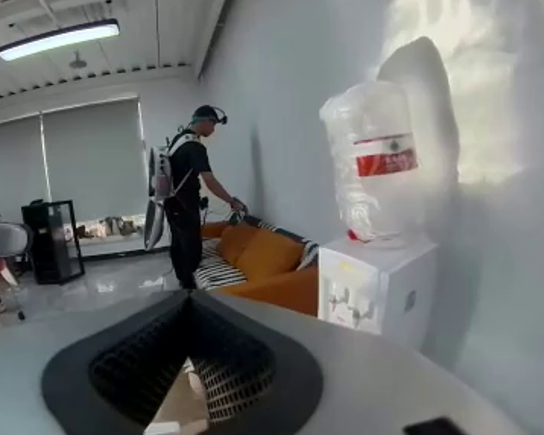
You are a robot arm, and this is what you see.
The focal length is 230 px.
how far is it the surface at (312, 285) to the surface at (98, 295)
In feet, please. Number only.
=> 7
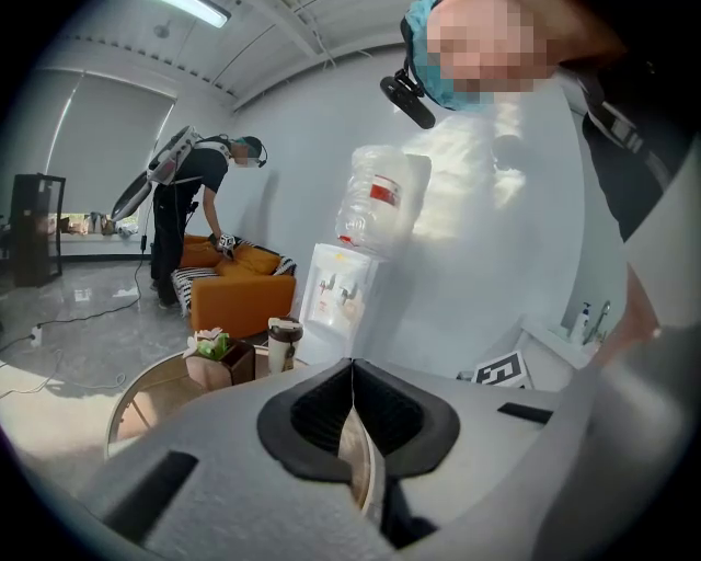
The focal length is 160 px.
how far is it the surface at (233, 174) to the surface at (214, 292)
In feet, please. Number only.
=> 6
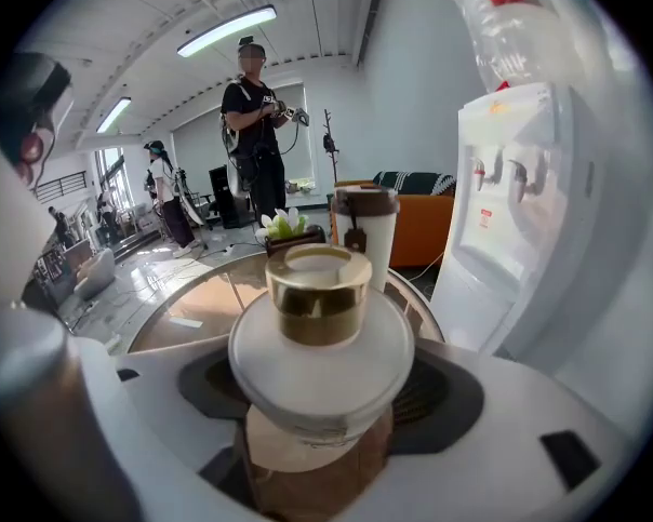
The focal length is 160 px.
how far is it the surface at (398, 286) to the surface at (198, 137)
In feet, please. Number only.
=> 16
